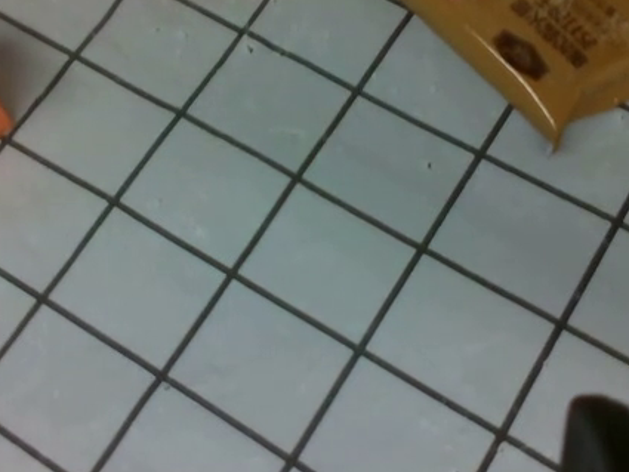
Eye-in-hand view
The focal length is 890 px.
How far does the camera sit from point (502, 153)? approx. 30.5cm
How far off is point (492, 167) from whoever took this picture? approx. 30.3cm
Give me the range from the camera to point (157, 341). approx. 28.2cm
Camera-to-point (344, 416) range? approx. 27.2cm
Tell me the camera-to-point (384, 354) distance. approx. 27.9cm
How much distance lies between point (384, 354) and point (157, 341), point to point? approx. 7.1cm
